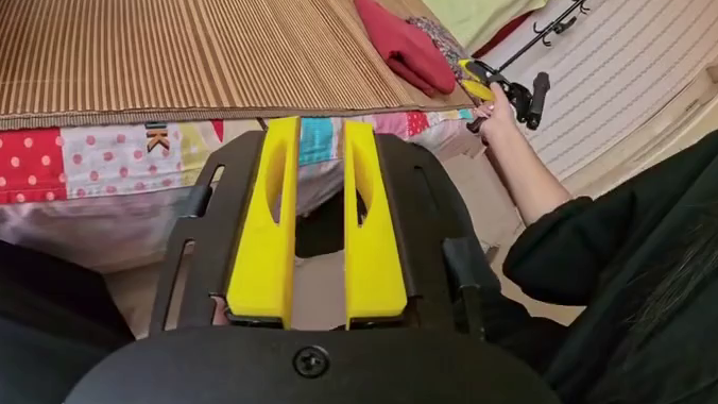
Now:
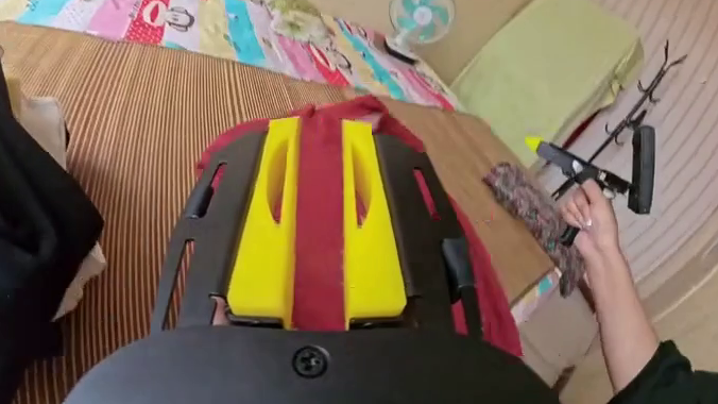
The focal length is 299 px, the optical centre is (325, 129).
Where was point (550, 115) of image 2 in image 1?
[481, 4]
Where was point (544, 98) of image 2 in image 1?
out of view
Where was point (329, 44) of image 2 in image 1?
out of view
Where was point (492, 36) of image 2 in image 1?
out of view
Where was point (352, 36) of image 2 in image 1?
out of view
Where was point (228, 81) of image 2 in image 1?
out of view
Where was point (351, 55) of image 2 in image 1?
out of view
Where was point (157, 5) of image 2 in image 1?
out of view
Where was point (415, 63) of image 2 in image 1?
out of view
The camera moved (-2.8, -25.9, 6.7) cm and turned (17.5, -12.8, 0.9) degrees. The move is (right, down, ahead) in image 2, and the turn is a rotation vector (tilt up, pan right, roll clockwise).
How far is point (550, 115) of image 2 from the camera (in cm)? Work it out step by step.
In image 1: (481, 4)
Lens distortion: too large to triangulate
Estimated depth ≈ 173.3 cm
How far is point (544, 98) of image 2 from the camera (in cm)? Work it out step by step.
In image 1: out of view, so can't triangulate
Estimated depth ≈ 177.8 cm
